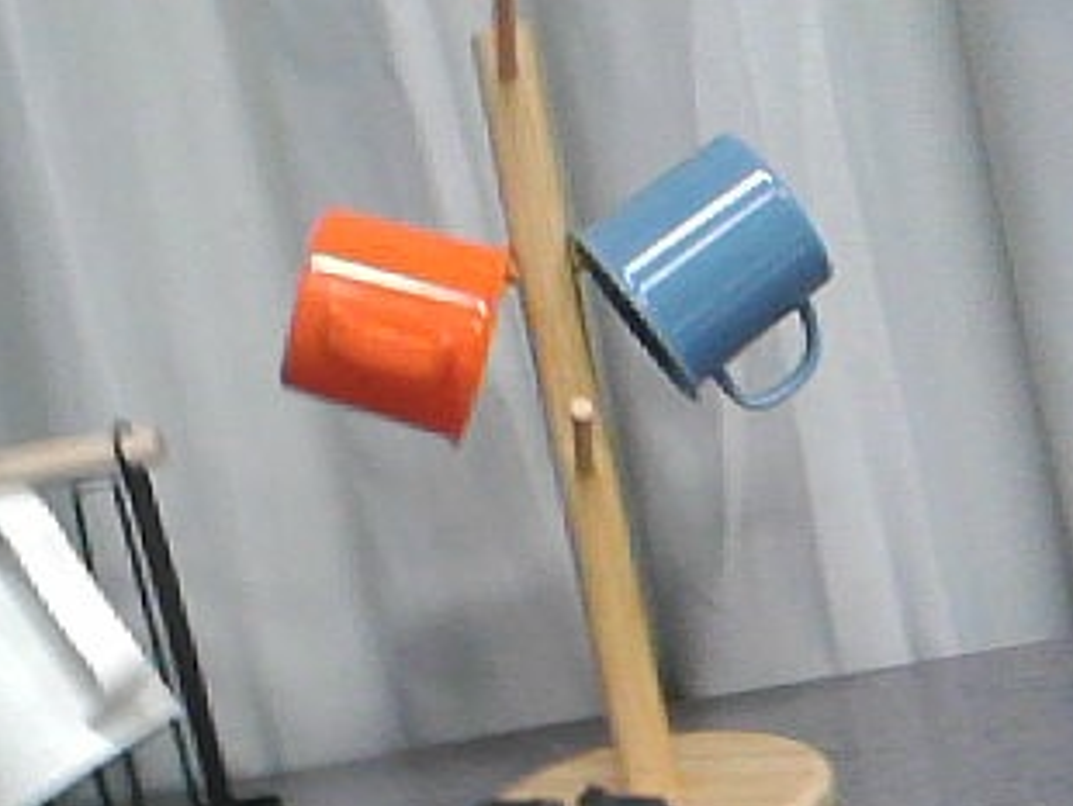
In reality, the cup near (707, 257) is 2.9 in wide.
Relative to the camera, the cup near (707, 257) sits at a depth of 23.6 in.
